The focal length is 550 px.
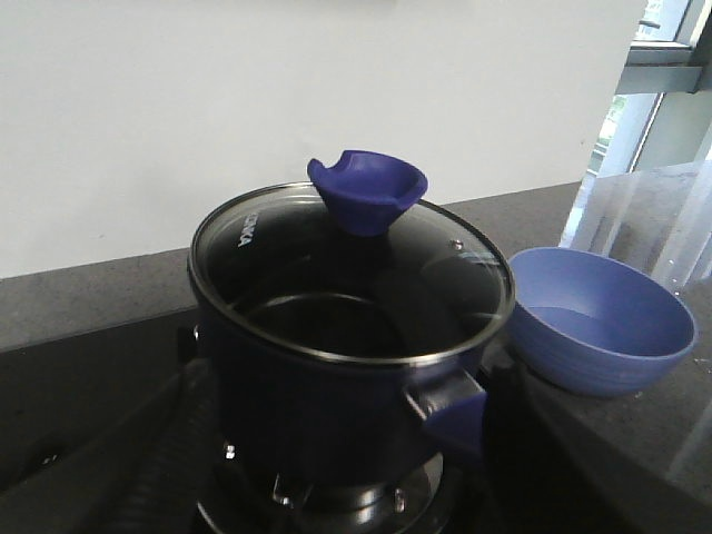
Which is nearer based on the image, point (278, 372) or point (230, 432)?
point (278, 372)

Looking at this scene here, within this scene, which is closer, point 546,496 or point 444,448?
point 546,496

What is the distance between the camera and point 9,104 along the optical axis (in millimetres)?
400

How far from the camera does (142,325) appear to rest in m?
0.44

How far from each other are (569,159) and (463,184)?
200 millimetres

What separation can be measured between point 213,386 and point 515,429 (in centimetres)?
5.6

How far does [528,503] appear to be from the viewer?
0.300ft

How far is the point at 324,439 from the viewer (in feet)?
0.81

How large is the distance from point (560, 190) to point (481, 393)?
62.2cm

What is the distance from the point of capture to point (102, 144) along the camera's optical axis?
448mm

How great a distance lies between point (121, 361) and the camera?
15.88 inches

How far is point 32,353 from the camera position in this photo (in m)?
0.40

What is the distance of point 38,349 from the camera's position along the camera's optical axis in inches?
15.80

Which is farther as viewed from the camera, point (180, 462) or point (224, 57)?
point (224, 57)

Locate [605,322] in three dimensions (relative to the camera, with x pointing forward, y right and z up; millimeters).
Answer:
(496, 224, -69)

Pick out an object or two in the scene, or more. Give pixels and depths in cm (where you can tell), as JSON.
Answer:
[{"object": "blue cup-shaped knob", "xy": [369, 193]}, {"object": "glass lid", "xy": [367, 279]}, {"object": "pot", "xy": [324, 389], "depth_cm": 23.1}]

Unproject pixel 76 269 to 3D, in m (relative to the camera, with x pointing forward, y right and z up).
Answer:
(0.485, -0.246, -0.022)

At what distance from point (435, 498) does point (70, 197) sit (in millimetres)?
364
